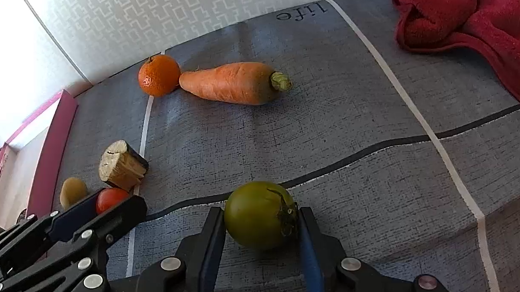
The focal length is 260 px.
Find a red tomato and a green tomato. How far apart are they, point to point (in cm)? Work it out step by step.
Red tomato: pixel (112, 196), depth ≈ 14.7 cm
Green tomato: pixel (259, 209), depth ≈ 10.5 cm
Offset in the image plane ≈ 9.4 cm
Depth offset = 14.7 - 10.5 = 4.2 cm
Straight-line distance = √(offset in the image plane² + depth offset²) = √(9.4² + 4.2²) = 10.3 cm
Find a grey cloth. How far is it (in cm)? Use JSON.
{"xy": [342, 140], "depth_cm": 14.4}
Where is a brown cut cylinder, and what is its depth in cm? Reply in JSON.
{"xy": [122, 169], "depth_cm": 16.0}
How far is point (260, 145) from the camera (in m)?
0.16
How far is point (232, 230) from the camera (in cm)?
10.9
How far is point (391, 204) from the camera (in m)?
0.11
